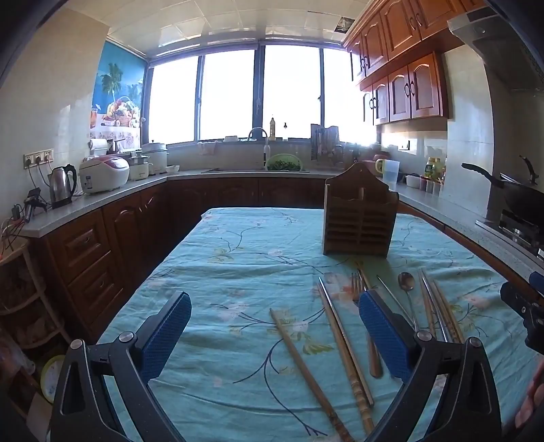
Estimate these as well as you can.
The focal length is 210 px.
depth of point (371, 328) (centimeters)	9.2
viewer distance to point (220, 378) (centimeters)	18.8
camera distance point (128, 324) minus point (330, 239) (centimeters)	-22.2
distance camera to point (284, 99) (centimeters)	197.5
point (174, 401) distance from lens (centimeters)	15.1
